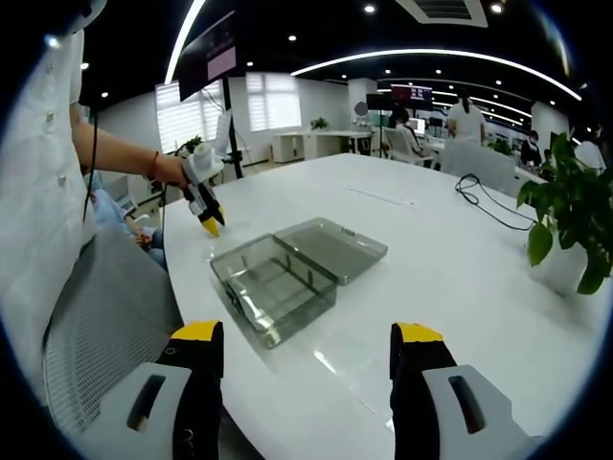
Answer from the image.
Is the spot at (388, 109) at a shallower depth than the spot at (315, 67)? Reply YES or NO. YES
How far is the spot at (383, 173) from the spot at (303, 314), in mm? 769 mm
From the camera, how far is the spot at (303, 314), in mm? 213 mm
